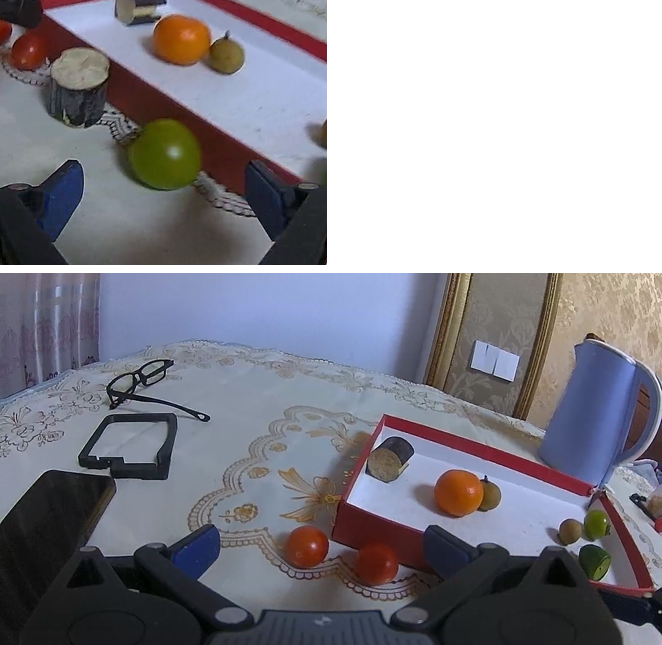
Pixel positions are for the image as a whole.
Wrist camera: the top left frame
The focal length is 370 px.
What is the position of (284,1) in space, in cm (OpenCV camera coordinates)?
(18.2, -19.2, 51.6)

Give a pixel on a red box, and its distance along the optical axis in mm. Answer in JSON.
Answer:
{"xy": [320, 50], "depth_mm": 315}

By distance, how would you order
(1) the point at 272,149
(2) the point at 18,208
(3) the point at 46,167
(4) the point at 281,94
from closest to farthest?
(2) the point at 18,208
(3) the point at 46,167
(1) the point at 272,149
(4) the point at 281,94

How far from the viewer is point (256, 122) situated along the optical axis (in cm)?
25.2

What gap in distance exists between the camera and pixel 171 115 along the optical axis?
7.83 inches

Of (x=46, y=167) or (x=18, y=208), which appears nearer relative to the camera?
(x=18, y=208)

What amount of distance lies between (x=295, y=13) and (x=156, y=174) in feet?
1.34

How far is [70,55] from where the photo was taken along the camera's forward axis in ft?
0.69

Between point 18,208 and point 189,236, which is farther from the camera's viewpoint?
point 189,236

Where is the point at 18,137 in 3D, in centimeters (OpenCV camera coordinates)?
(-7.9, 0.4, 19.6)

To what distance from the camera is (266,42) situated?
34.1 centimetres

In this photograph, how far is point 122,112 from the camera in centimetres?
22.9

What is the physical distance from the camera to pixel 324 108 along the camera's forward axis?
0.28m

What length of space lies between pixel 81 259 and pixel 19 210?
0.249ft

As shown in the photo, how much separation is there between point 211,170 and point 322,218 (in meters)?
0.12

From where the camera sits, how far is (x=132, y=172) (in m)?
0.20

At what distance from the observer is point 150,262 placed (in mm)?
155

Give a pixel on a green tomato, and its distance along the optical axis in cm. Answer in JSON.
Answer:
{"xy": [165, 154], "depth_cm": 17.3}

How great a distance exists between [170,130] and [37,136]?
7.6cm
